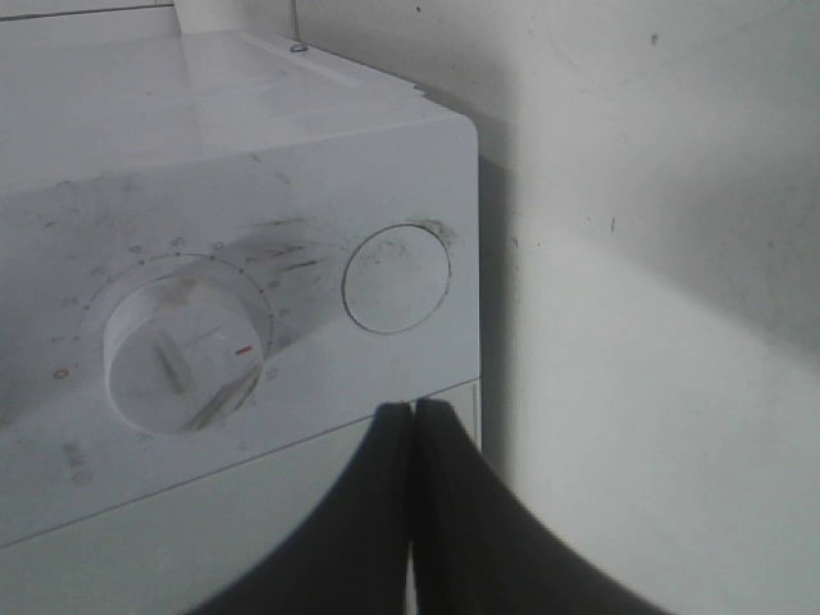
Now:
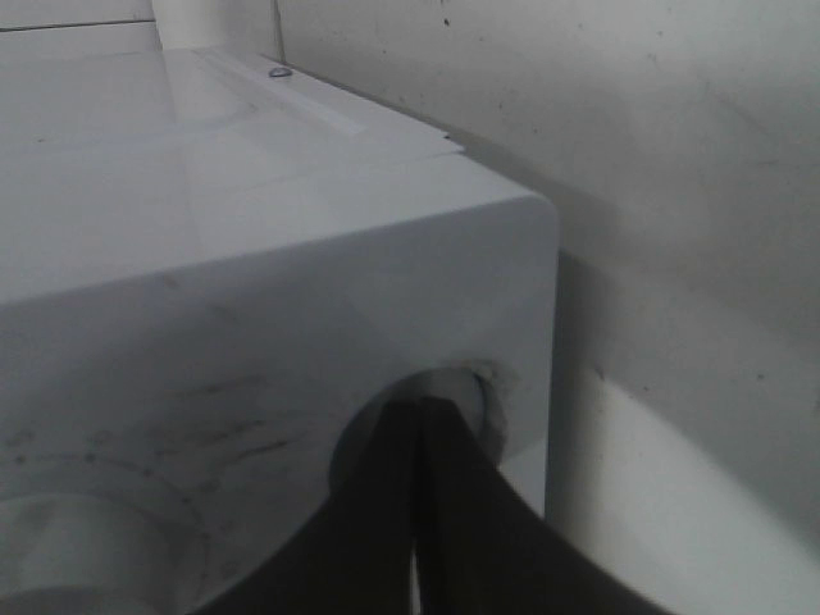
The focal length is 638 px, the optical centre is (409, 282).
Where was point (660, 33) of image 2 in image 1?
[532, 18]
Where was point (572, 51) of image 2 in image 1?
[491, 29]
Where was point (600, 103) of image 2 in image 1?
[507, 62]
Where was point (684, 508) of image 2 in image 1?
[560, 313]
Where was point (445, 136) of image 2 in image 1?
[414, 86]
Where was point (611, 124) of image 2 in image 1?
[513, 75]
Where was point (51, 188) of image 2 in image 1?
[169, 120]
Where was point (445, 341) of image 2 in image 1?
[409, 205]
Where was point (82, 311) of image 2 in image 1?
[210, 173]
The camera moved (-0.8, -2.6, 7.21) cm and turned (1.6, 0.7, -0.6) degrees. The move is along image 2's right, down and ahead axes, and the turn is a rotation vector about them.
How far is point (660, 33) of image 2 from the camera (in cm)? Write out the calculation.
Same point in image 1: (532, 18)
Lens distortion: small
Corrected for the turn = (532, 18) rotated by (-1.6, -0.7, 0.6) degrees = (525, 40)
Disparity in x = 525 − 660 = -135 px
Pixels from centre = 525 − 409 = 116 px
Depth = (focal length × move right − pixels from centre × move ahead) ÷ disparity = (638 × (-0.8) − 116 × 7.21) ÷ (-135) = (-510.4 − 836.36) ÷ (-135) = -1346.76 ÷ (-135) = 10.0 cm
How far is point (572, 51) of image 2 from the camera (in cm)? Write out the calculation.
Same point in image 1: (491, 29)
Lens distortion: small
Corrected for the turn = (491, 29) rotated by (-1.6, -0.7, 0.6) degrees = (485, 51)
Disparity in x = 485 − 572 = -87 px
Pixels from centre = 485 − 409 = 76 px
Depth = (focal length × move right − pixels from centre × move ahead) ÷ disparity = (638 × (-0.8) − 76 × 7.21) ÷ (-87) = (-510.4 − 547.96) ÷ (-87) = -1058.36 ÷ (-87) = 12.2 cm
